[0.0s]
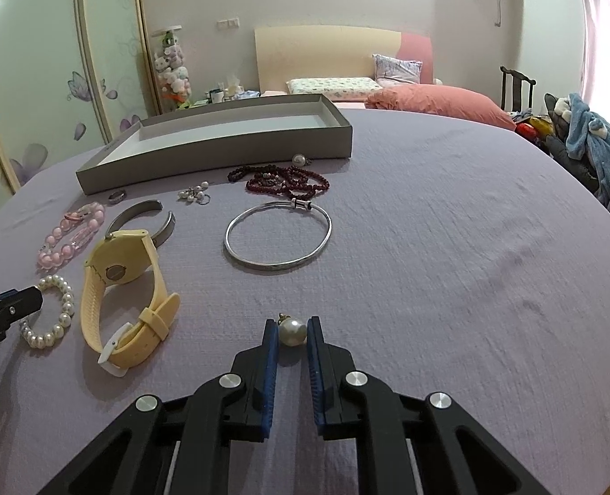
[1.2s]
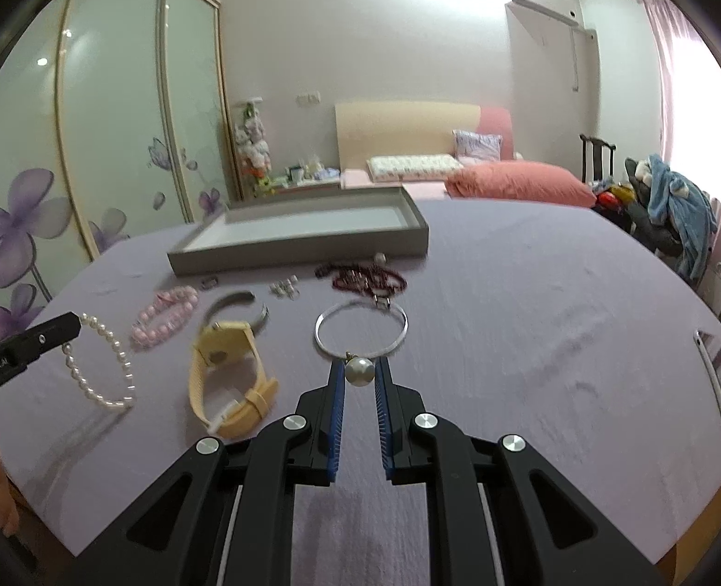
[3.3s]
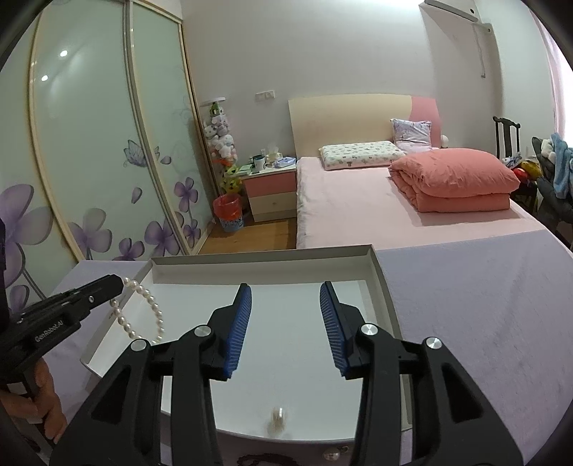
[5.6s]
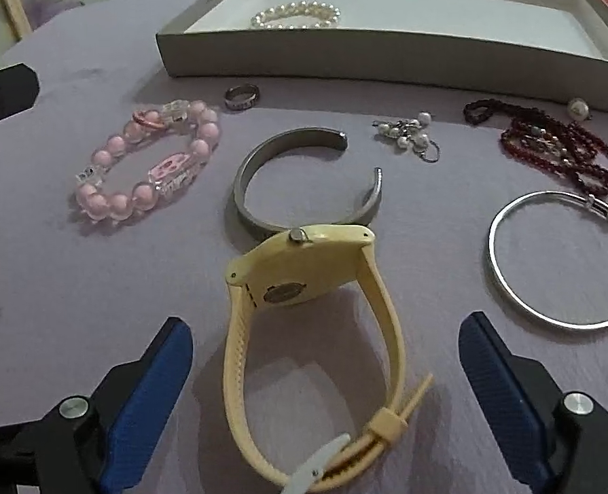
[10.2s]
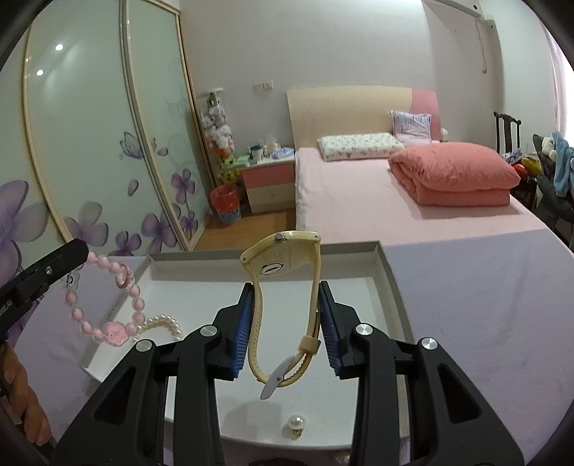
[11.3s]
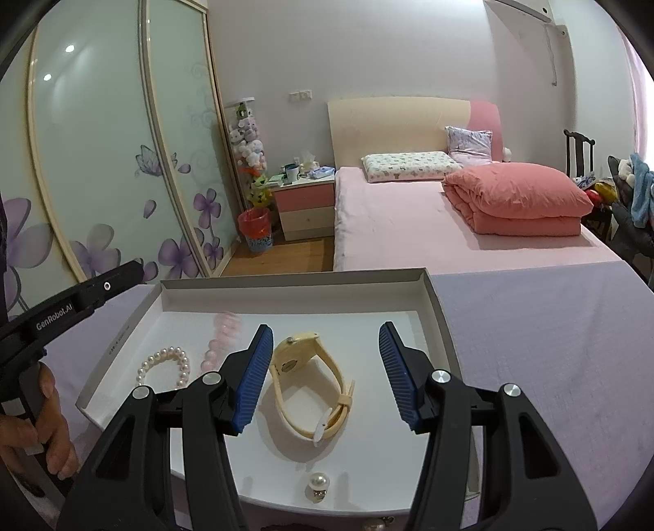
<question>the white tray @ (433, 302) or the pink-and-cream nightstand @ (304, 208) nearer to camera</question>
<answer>the white tray</answer>
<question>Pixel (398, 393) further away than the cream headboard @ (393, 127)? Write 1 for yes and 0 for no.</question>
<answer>0</answer>
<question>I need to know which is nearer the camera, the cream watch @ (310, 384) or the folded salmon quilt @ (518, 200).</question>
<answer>the cream watch</answer>
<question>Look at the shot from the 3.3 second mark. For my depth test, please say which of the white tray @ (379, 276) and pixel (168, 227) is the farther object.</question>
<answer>pixel (168, 227)</answer>
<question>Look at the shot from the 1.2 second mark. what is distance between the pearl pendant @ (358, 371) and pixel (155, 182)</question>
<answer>~157.6 centimeters</answer>
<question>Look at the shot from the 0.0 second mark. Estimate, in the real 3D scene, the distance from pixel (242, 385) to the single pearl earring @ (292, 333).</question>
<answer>~4.8 centimeters</answer>
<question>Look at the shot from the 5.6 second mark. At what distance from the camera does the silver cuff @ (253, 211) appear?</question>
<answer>~17.8 centimeters</answer>
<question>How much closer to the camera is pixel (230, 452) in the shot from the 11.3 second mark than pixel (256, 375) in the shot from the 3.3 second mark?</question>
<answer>3.0 centimeters</answer>
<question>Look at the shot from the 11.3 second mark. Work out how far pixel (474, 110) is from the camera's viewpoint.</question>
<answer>~151.1 centimeters</answer>
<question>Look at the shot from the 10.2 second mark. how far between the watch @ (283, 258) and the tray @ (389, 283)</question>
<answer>~13.0 centimeters</answer>
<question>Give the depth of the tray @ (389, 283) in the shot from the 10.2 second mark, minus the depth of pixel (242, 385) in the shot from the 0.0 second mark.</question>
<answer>12.5 centimeters</answer>
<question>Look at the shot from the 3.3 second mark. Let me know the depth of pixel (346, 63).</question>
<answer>~151.2 centimeters</answer>
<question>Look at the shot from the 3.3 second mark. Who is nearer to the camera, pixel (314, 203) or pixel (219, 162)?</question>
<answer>pixel (314, 203)</answer>
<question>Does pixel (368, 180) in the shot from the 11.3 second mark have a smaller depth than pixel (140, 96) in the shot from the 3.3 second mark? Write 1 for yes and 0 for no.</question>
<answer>0</answer>
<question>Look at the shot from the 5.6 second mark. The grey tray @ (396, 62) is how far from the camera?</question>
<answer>~21.4 centimeters</answer>
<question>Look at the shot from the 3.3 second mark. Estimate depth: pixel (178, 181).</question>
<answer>~154.7 centimeters</answer>
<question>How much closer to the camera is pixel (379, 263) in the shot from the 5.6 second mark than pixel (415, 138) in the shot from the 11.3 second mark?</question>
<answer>155.5 centimeters</answer>
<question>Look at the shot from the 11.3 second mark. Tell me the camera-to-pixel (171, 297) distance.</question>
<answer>~28.6 centimeters</answer>
